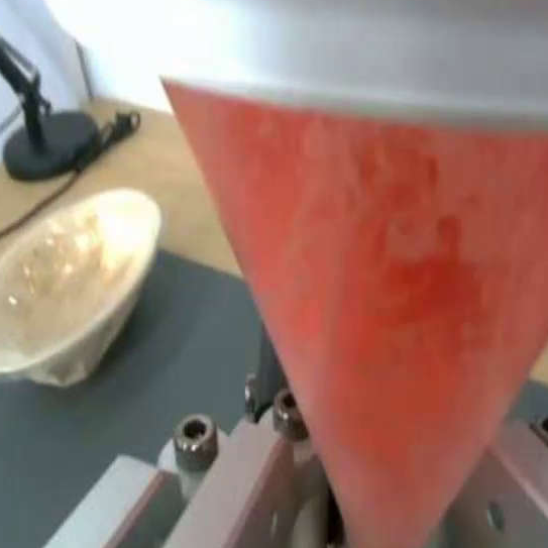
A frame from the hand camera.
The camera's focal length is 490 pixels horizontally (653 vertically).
- Grasp planning: width of the white bowl seen at 49,308? Answer in a sentence.
- Measured across, the white bowl seen at 49,308 comes to 131 millimeters.
- Tell me the actual length of the white bowl seen at 49,308. Answer in a sentence.
- The length of the white bowl seen at 49,308 is about 210 millimeters.
- What's the camera's distance to the white bowl seen at 49,308? Answer in a sentence.
- The white bowl seen at 49,308 appears at a camera distance of 493 millimeters.
